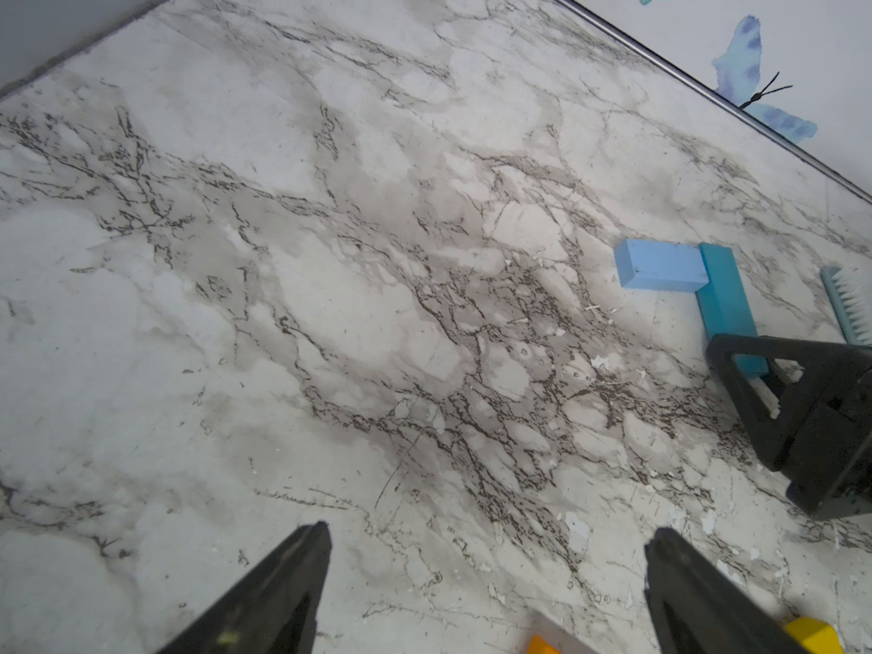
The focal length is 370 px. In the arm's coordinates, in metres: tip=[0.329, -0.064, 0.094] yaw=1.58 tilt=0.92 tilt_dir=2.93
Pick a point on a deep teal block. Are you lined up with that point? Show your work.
Deep teal block: pixel (722, 296)
Where the gripper would land, going straight down: (431, 526)
Gap right in the image ~ 0.188 m
Gap up in the image ~ 0.129 m
Image right, in the arm's axes = (cos(yaw), sin(yaw)) = (cos(1.58), sin(1.58)) = (-0.009, 1.000)
Image up, in the arm's axes = (-sin(yaw), cos(yaw)) = (-1.000, -0.009)
Move = gap right * image right + gap up * image up = 0.188 * (-0.009, 1.000) + 0.129 * (-1.000, -0.009) = (-0.131, 0.187) m
Goal = tip + move = (0.329, -0.064) + (-0.131, 0.187) = (0.198, 0.123) m
Length of the move = sqrt((-0.131)**2 + 0.187**2) = 0.228 m
Lined up (within 0.02 m)? 0.228 >= 0.02, so no
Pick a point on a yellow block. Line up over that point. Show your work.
Yellow block: pixel (810, 630)
Where the gripper would land, going straight down: (431, 526)
Gap right in the image ~ 0.191 m
Gap up in the image ~ -0.047 m
Image right, in the arm's axes = (cos(yaw), sin(yaw)) = (cos(1.58), sin(1.58)) = (-0.009, 1.000)
Image up, in the arm's axes = (-sin(yaw), cos(yaw)) = (-1.000, -0.009)
Move = gap right * image right + gap up * image up = 0.191 * (-0.009, 1.000) + (-0.047) * (-1.000, -0.009) = (0.045, 0.191) m
Goal = tip + move = (0.329, -0.064) + (0.045, 0.191) = (0.374, 0.127) m
Length of the move = sqrt(0.045**2 + 0.191**2) = 0.196 m
Lined up to begin with (within 0.02 m)? 0.196 >= 0.02, so no
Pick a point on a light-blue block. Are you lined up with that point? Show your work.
Light-blue block: pixel (657, 266)
Where the gripper would land, going straight down: (431, 526)
Gap right in the image ~ 0.139 m
Gap up in the image ~ 0.143 m
Image right, in the arm's axes = (cos(yaw), sin(yaw)) = (cos(1.58), sin(1.58)) = (-0.009, 1.000)
Image up, in the arm's axes = (-sin(yaw), cos(yaw)) = (-1.000, -0.009)
Move = gap right * image right + gap up * image up = 0.139 * (-0.009, 1.000) + 0.143 * (-1.000, -0.009) = (-0.144, 0.138) m
Goal = tip + move = (0.329, -0.064) + (-0.144, 0.138) = (0.185, 0.074) m
Length of the move = sqrt((-0.144)**2 + 0.138**2) = 0.199 m
Lined up (within 0.02 m)? 0.199 >= 0.02, so no
